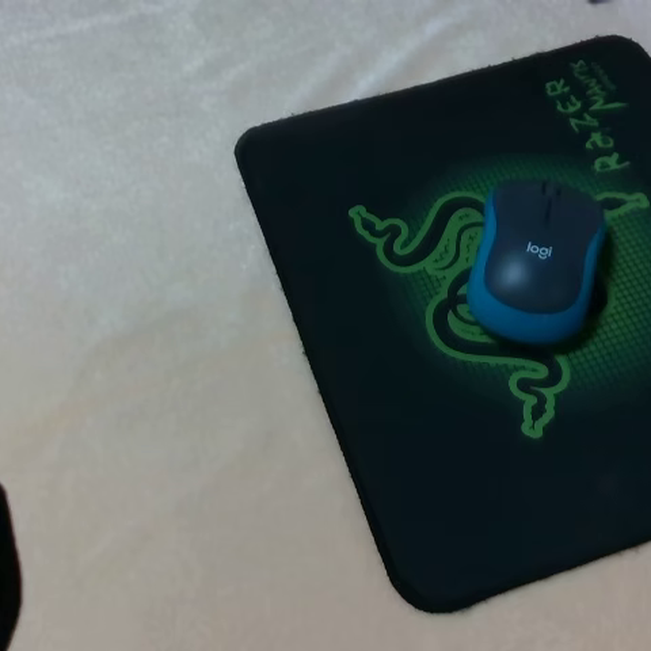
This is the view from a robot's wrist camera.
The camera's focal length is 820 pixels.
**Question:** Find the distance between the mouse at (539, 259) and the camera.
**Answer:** 36.8cm

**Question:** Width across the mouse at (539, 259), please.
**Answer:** 5.2cm

